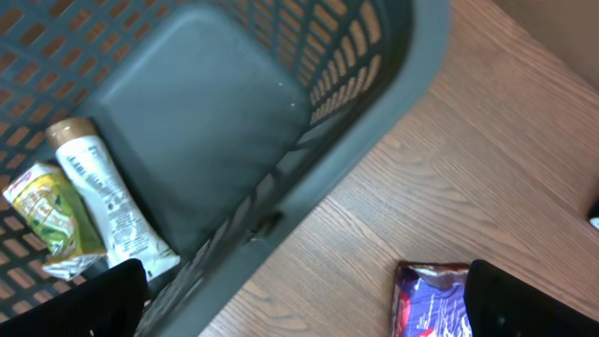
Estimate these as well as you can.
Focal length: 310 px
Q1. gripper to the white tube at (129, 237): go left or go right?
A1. Left

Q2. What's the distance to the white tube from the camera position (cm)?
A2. 34.5 cm

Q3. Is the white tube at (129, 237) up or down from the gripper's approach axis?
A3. Down

